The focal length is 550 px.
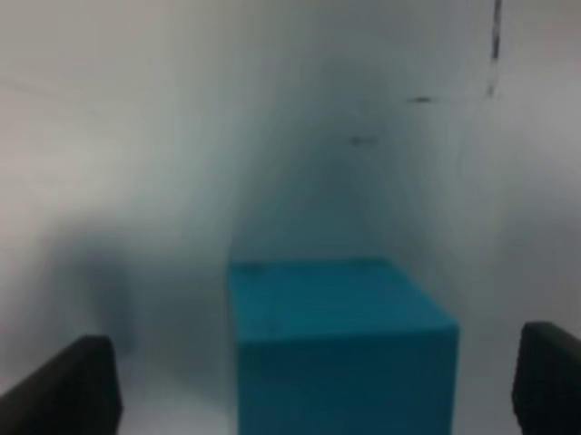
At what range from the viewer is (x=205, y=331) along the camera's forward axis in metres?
0.126

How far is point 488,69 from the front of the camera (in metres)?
0.123

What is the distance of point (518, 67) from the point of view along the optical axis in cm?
12.3

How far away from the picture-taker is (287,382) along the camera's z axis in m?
0.093

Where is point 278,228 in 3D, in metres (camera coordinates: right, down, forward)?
(-0.002, 0.002, 0.124)

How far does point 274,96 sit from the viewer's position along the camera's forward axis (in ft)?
0.383

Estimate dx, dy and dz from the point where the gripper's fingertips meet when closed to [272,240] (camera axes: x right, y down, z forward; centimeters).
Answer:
(-0.8, -2.6, 0.5)

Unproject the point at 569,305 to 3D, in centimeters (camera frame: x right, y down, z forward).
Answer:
(6.8, 2.1, 13.3)

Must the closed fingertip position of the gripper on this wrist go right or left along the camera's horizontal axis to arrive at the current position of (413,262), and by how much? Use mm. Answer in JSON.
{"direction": "right", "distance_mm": 25}

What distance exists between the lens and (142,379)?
0.126m

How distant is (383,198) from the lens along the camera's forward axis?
0.413 feet

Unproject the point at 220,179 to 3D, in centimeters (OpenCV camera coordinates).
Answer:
(-1.5, -0.9, 12.0)

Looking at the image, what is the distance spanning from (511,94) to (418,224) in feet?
0.115

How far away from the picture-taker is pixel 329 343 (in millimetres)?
92

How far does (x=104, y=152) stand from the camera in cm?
11.6

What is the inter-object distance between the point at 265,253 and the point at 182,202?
0.022 metres

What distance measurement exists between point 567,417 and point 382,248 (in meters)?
0.050

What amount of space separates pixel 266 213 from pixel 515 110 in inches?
2.38

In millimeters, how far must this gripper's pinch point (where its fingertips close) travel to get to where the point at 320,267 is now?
21

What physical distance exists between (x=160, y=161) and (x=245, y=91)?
24 millimetres

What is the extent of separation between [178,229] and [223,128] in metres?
0.025
